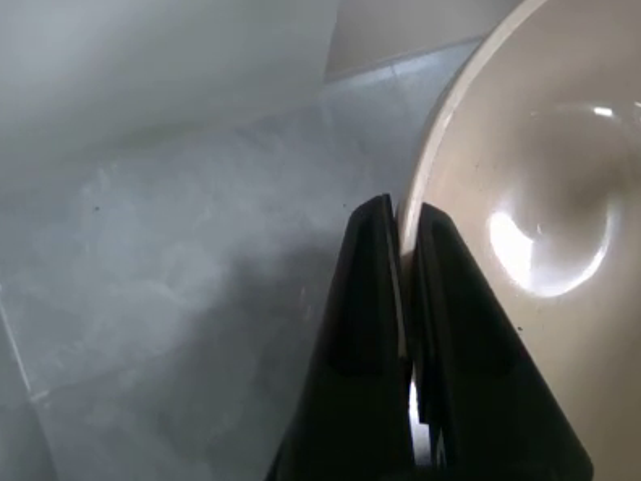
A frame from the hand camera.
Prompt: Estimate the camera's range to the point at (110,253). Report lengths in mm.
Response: 680 mm

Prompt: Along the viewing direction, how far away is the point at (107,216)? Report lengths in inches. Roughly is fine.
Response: 27 in

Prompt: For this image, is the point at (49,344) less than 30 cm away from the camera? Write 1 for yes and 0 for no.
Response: 0

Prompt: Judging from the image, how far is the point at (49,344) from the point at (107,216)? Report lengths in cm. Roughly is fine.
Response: 17 cm

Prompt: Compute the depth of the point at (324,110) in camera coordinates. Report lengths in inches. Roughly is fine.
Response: 27 in

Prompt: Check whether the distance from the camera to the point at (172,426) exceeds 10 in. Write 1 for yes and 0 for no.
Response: 1

